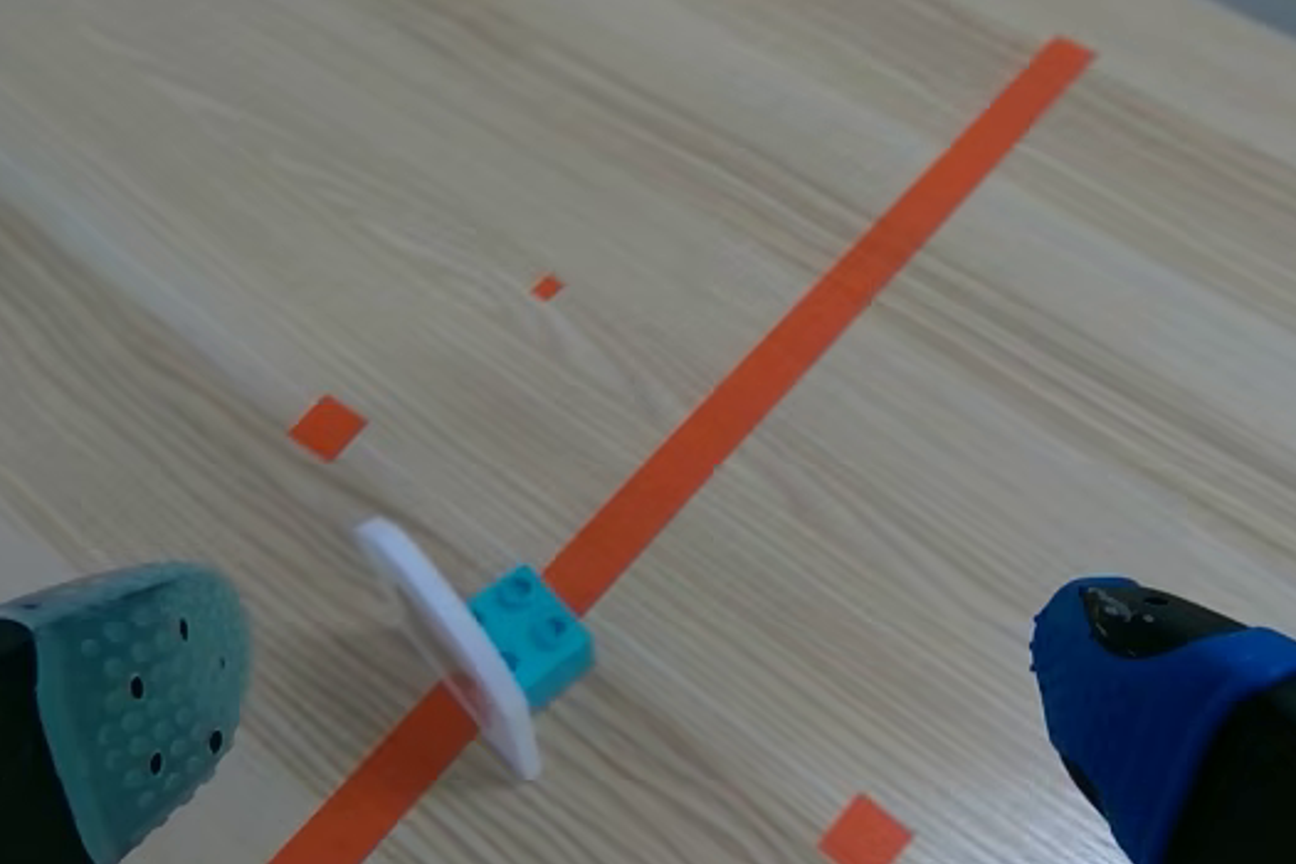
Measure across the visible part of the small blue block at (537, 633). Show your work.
Physical size ≈ 3.6 cm
Endpoints: (501, 576), (570, 685)
Apparent size = √((570 - 501)² + (685 - 576)²) = 129 px
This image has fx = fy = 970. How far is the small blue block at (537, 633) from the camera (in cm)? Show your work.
Depth = focal length · physical size / apparent size = 970 · 3.6 / 129 = 27.1 cm
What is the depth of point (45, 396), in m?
0.320
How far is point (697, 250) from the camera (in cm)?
35.3
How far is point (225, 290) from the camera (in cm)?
34.0
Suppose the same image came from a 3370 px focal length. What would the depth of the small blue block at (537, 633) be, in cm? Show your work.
Depth = focal length · physical size / apparent size = 3370 · 3.6 / 129 = 94.0 cm
